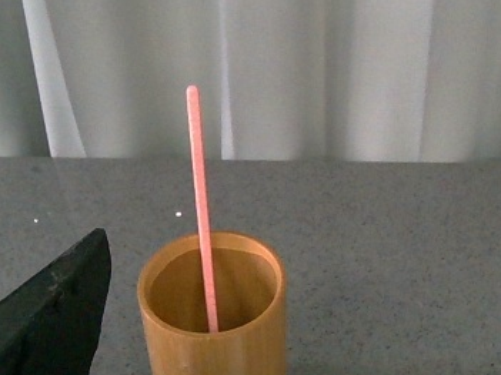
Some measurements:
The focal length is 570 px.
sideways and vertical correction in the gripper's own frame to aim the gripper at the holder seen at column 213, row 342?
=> Go 4.4cm left and 16.8cm down.
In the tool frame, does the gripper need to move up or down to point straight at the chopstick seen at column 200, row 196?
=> You'd move down.
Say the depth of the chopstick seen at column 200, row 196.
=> Somewhere near 33.4cm.
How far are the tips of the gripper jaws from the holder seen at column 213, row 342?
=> Looks like 20.6cm.
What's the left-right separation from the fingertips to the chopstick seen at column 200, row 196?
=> 5.9cm left, approximately.
